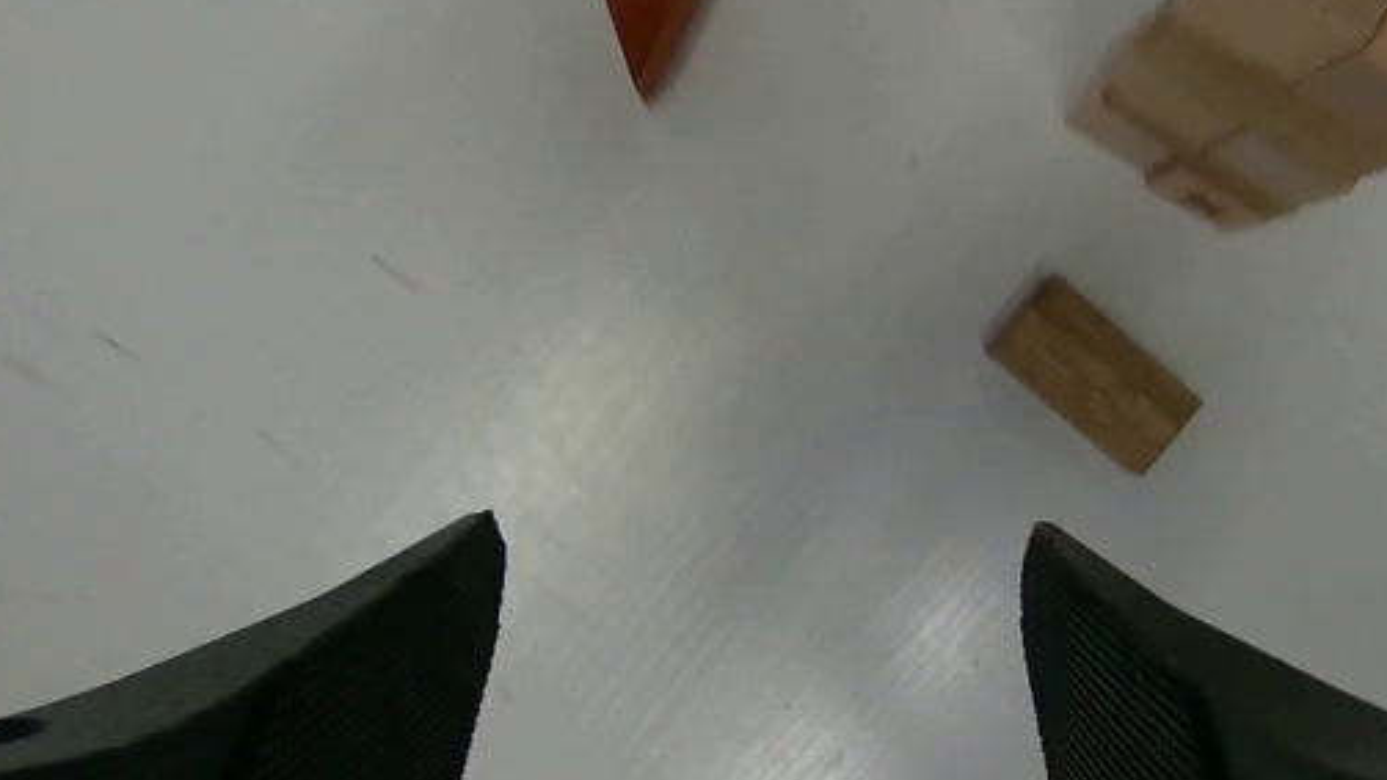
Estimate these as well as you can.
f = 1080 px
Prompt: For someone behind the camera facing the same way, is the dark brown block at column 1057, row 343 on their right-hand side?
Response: yes

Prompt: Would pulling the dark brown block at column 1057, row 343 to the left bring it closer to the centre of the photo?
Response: yes

